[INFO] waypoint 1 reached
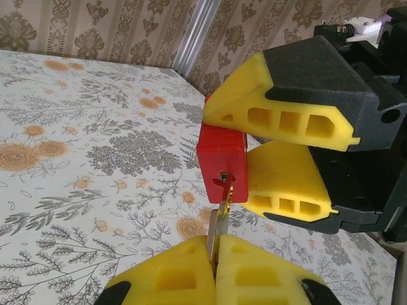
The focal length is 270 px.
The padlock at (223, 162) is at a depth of 11.7 centimetres.
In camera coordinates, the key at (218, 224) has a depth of 8.9 centimetres.
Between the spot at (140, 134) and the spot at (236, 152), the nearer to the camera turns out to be the spot at (236, 152).
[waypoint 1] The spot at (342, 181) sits 13.2 centimetres from the camera.
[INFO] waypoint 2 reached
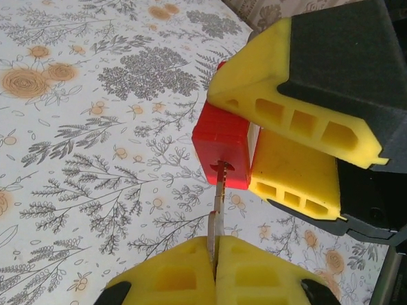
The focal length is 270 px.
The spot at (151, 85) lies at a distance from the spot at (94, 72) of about 7.4 centimetres.
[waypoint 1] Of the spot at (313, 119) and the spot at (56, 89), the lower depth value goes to the spot at (313, 119).
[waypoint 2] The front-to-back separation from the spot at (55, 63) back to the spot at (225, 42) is 19.6 centimetres.
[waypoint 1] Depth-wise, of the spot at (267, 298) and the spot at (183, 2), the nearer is the spot at (267, 298).
